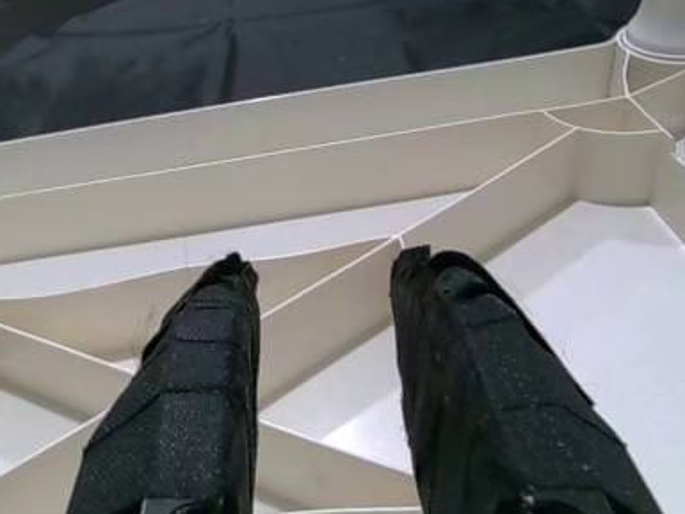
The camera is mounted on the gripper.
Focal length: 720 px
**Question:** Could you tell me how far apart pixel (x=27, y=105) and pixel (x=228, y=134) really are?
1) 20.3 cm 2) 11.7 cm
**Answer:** 1

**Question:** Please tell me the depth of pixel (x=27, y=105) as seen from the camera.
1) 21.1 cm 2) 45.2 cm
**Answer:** 2

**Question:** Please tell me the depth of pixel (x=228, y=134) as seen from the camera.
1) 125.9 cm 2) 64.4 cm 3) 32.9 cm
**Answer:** 3

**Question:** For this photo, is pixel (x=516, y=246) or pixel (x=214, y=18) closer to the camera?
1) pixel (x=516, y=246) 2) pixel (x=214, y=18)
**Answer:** 1

